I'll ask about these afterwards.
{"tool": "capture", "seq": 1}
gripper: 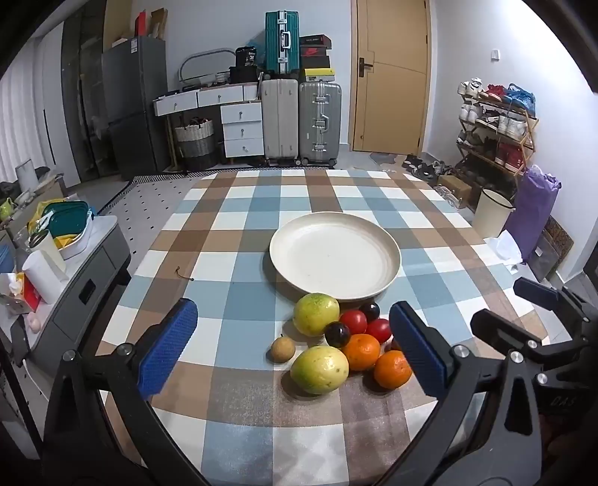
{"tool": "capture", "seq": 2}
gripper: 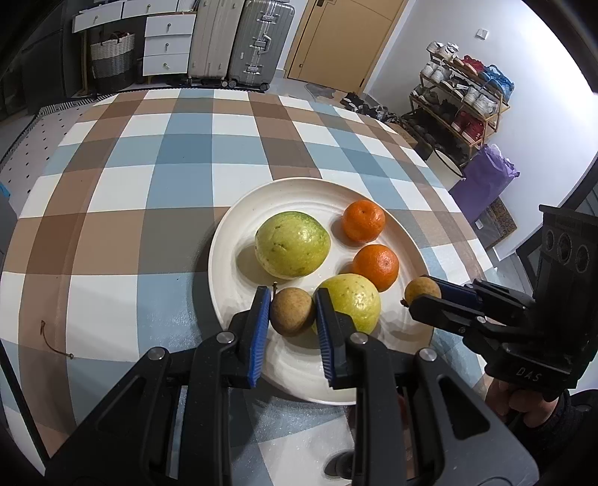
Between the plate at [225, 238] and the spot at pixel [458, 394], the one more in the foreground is the spot at pixel [458, 394].
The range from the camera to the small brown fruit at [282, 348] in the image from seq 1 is 25.1 cm.
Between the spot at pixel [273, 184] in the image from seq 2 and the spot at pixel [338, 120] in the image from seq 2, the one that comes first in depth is the spot at pixel [273, 184] in the image from seq 2.
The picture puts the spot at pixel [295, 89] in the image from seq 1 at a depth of 189.5 cm.
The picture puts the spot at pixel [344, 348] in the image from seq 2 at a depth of 7.3 cm.
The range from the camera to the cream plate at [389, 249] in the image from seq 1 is 41.3 cm.
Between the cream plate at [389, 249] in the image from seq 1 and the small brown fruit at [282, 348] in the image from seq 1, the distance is 27.7 cm.
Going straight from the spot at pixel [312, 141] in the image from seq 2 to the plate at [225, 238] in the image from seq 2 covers 27.5 cm.
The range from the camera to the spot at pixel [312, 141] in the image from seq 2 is 38.8 cm.
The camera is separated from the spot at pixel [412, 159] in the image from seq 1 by 243.1 cm.
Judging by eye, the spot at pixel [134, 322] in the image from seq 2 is 14.5 cm from the camera.
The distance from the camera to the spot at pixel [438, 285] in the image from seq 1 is 35.5 cm.
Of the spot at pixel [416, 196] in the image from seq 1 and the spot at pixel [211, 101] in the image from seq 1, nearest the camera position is the spot at pixel [416, 196] in the image from seq 1.
